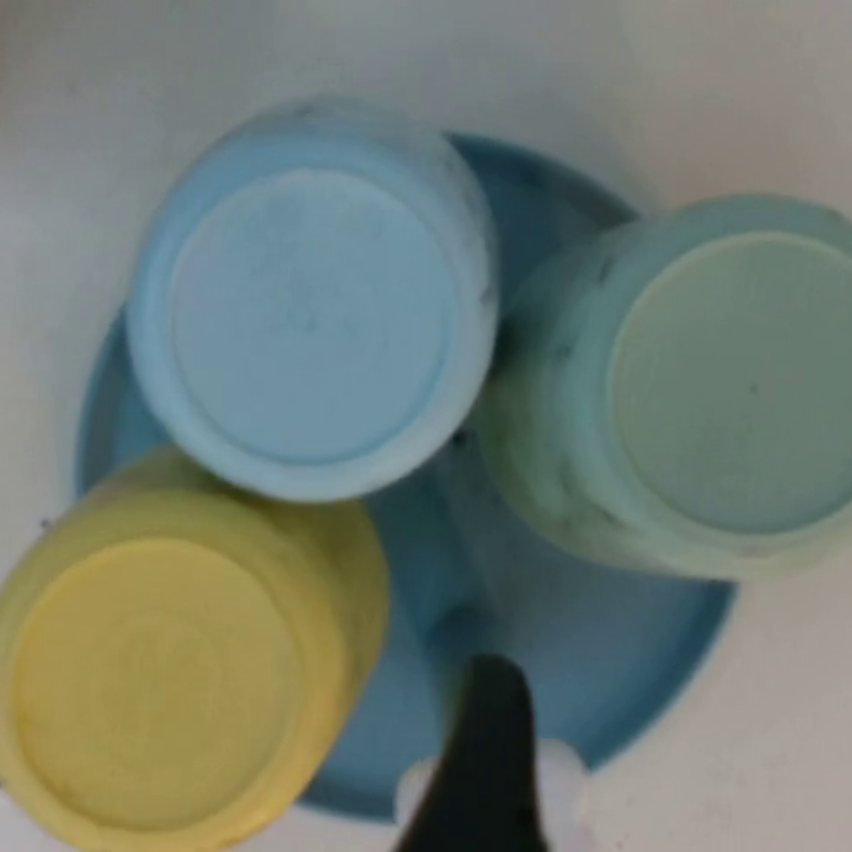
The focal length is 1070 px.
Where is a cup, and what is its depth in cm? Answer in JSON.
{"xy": [709, 398], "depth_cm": 17.1}
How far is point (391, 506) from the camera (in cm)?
31.2
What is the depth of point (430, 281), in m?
0.167
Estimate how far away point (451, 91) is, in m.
0.306
